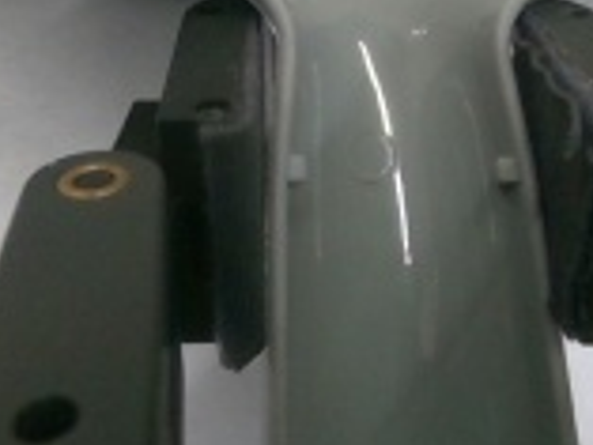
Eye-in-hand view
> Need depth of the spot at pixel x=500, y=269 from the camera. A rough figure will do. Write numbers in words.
Eight centimetres.
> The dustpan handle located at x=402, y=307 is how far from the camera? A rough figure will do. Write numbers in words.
Eight centimetres.
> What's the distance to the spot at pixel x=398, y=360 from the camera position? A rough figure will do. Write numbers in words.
Eight centimetres.
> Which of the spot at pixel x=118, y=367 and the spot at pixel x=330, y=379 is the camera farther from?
The spot at pixel x=330, y=379.
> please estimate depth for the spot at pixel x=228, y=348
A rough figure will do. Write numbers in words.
Nine centimetres.
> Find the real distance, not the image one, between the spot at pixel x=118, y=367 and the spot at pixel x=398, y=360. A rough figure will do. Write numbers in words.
Three centimetres.
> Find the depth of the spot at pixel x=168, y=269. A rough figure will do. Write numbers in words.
Seven centimetres.
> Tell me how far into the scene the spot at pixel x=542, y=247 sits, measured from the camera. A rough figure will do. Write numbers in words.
Nine centimetres.
